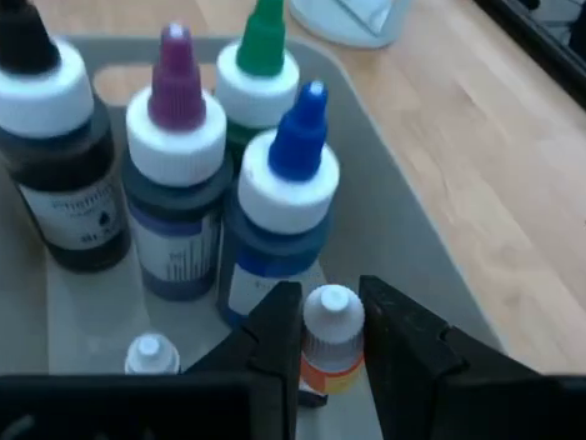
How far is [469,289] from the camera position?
0.123 m

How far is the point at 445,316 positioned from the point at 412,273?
1.9 cm

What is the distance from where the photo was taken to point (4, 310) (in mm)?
127

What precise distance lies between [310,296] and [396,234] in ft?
0.223

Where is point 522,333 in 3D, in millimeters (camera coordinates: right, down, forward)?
(121, 59, 212)

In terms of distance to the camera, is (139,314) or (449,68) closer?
(139,314)

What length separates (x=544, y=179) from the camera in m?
0.289

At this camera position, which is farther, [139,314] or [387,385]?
[139,314]

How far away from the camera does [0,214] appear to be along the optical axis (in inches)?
5.43

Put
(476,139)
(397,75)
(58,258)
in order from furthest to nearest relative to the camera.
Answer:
(397,75) > (476,139) > (58,258)

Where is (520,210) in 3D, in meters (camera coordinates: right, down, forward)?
(0.149, -0.006, 0.265)

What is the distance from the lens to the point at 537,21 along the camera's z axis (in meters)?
0.396

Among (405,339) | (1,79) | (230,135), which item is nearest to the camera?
(405,339)

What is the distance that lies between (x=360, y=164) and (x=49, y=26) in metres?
0.242

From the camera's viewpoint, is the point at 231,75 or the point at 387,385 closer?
the point at 387,385

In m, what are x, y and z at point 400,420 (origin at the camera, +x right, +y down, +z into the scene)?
(0.020, 0.037, 0.074)

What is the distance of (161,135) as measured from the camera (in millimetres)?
106

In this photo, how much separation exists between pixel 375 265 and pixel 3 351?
0.131 meters

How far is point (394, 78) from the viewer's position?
32.0cm

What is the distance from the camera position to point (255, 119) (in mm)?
129

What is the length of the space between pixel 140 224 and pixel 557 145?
1.059 feet

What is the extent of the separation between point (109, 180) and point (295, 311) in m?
0.095

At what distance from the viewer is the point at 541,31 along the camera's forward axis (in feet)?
1.278
